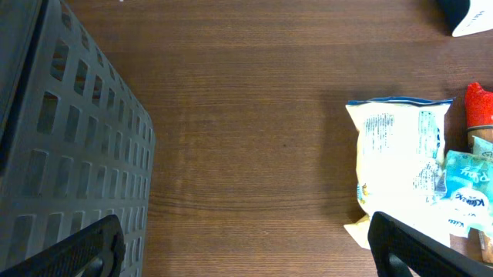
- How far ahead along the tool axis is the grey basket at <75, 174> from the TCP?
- 0.073 metres
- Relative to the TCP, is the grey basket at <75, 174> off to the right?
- nope
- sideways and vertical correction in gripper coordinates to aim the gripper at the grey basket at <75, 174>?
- 0.118 metres left and 0.026 metres down
